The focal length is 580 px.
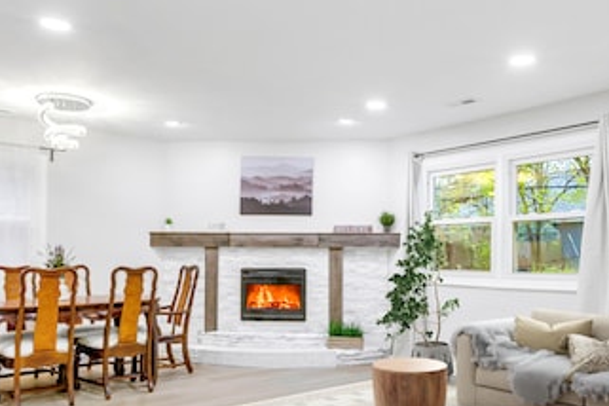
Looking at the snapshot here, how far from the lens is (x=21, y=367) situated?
434cm

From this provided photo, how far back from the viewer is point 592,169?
15.1 ft

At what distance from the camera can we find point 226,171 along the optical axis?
22.9ft

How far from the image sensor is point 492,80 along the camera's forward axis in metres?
4.49

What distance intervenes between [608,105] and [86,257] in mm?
5349

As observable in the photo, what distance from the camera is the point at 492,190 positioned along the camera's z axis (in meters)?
5.68

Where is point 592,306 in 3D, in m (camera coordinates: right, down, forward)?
(2.35, 0.84, 4.45)

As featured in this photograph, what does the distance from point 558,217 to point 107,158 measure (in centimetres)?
479

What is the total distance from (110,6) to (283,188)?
373cm

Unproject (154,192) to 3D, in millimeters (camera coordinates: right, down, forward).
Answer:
(-1734, -98, 6966)

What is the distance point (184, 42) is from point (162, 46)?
0.59 ft

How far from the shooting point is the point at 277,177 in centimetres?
689

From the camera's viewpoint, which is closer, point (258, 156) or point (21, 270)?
point (21, 270)

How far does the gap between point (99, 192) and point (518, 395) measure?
489 centimetres

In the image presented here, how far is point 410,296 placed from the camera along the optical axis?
5.67 metres

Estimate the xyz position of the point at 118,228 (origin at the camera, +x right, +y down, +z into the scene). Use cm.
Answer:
(-207, 31, 669)

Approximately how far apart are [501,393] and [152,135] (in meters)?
4.76

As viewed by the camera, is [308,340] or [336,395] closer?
[336,395]

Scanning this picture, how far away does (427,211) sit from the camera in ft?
20.4

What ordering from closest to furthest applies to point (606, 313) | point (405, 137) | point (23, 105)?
point (606, 313)
point (23, 105)
point (405, 137)

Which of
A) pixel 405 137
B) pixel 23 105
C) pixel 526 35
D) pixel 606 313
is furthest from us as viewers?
pixel 405 137

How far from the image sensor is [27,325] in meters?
5.42

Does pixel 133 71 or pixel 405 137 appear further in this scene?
pixel 405 137
